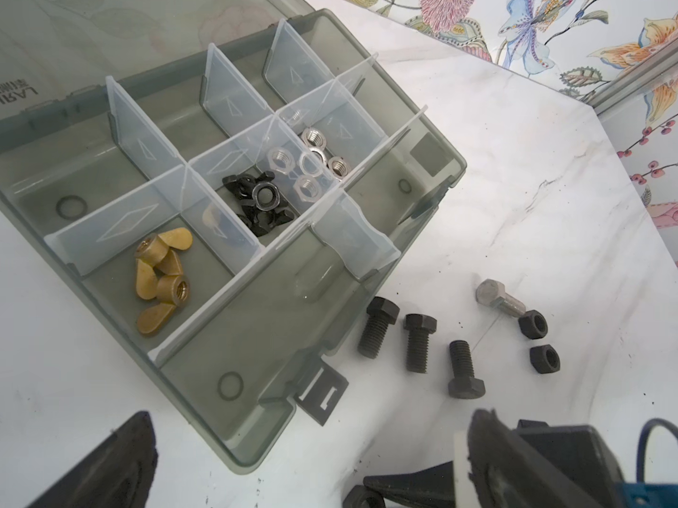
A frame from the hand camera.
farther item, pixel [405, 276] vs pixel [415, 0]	pixel [415, 0]
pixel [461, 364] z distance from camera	27 cm
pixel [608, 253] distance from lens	49 cm
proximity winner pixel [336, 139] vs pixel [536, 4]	pixel [336, 139]
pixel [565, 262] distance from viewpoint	43 cm
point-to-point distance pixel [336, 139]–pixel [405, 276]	13 cm
